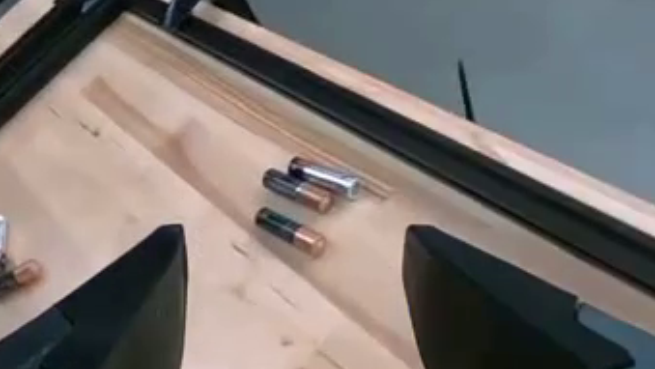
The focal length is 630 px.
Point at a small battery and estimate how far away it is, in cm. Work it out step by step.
Position in the image: (275, 223)
Endpoints: (258, 213), (324, 249)
Size in the image = √((324 - 258)² + (249 - 213)²) = 75 px
Actual size ≈ 4.9 cm
Depth = focal length × actual size / size in the image = 630 × 4.9 / 75 = 41.2 cm
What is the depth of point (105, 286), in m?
0.078
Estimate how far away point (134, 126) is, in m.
0.527
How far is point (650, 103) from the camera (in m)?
1.262
